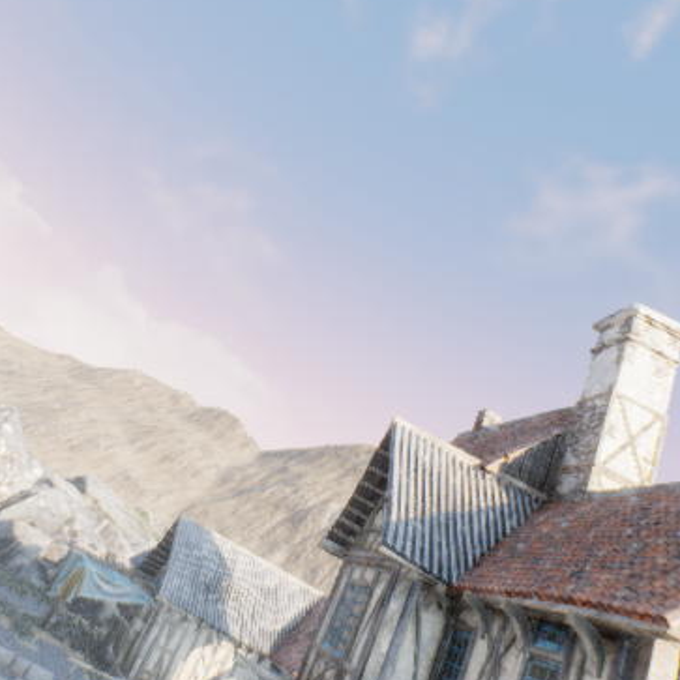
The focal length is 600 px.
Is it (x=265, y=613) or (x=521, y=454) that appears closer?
(x=521, y=454)

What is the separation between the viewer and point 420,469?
13.3m

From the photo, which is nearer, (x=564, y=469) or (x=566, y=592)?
(x=566, y=592)

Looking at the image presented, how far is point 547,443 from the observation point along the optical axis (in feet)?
50.1

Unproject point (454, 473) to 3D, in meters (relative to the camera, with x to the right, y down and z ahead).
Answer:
(2.39, 2.87, 13.80)

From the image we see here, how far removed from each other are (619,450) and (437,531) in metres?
4.63

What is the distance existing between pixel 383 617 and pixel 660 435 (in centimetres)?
741

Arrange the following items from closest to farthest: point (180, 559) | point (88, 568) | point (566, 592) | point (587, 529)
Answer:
point (566, 592) < point (587, 529) < point (88, 568) < point (180, 559)

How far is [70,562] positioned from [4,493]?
12.3 metres

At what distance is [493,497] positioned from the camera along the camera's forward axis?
13773mm

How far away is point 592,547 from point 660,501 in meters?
1.66

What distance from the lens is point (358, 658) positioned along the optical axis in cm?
1102

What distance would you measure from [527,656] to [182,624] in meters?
18.3

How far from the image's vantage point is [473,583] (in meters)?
10.4

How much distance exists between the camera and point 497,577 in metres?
10.1

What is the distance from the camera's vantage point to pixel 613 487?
1352 centimetres

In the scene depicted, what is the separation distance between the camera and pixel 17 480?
34328 mm

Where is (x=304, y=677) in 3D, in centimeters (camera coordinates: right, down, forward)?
(-87, 724, 1345)

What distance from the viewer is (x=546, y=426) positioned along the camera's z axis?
53.1ft

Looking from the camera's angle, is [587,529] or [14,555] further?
[14,555]

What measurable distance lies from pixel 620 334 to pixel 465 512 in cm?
590

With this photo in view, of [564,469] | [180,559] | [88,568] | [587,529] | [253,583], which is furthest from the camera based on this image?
[253,583]

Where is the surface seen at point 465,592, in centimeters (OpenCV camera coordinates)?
(193, 405, 1034)
